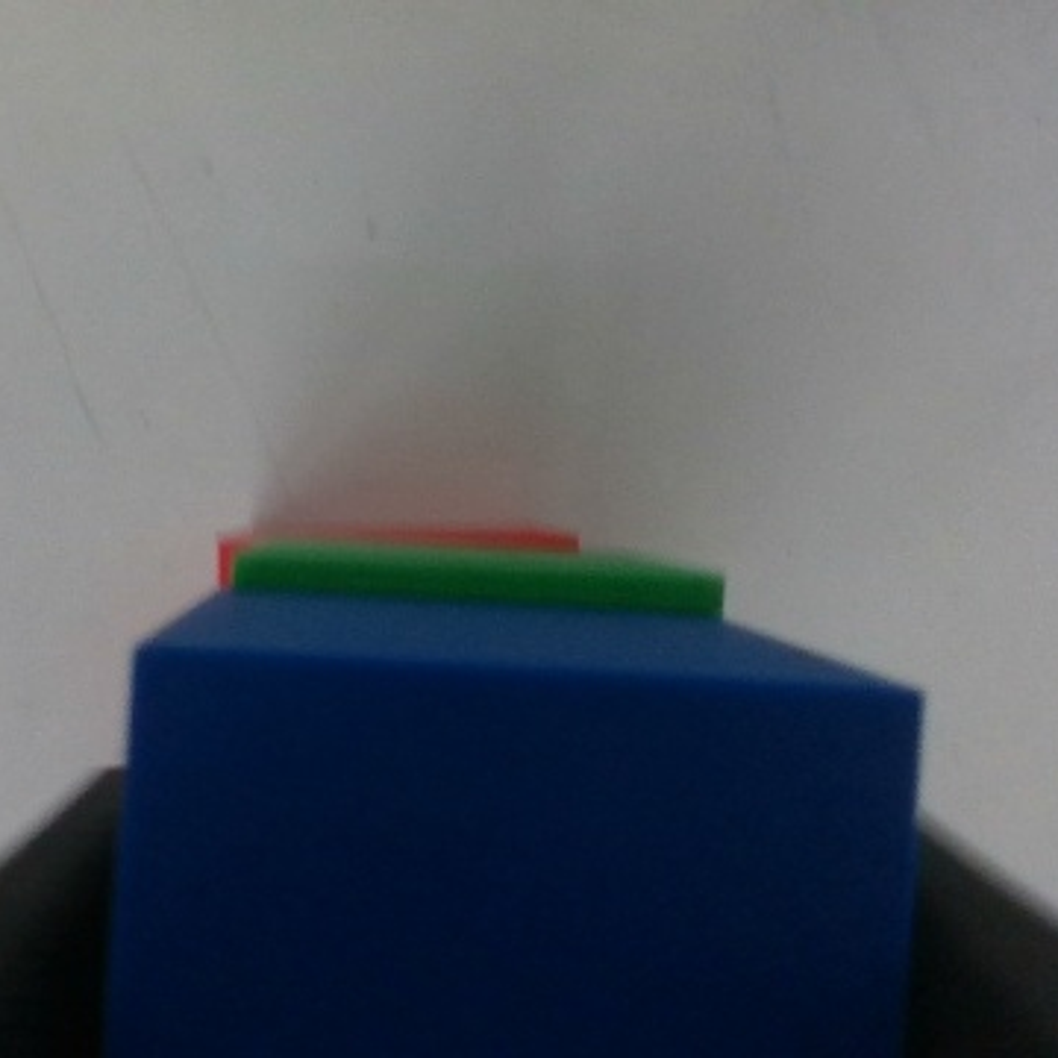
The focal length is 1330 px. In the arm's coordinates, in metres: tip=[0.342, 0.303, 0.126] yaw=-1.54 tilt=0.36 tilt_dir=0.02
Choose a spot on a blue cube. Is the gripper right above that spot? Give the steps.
Blue cube: pixel (515, 824)
Where the gripper would land: (468, 880)
Error right in the image ≈ 0.002 m
Error up in the image ≈ 0.009 m
Image right, in the arm's axes = (cos(yaw), sin(yaw)) = (cos(-1.54), sin(-1.54)) = (0.031, -1.000)
Image up, in the arm's axes = (-sin(yaw), cos(yaw)) = (1.000, 0.031)
Move = error right × image right + error up × image up = 0.002 × (0.031, -1.000) + 0.009 × (1.000, 0.031) = (0.009, -0.002) m
New position = tip + move = (0.342, 0.303) + (0.009, -0.002) = (0.351, 0.301) m
Distance to move = √(0.009² + (-0.002)²) = 0.009 m
Lined up (within 0.02 m)? 0.009 < 0.02, so yes
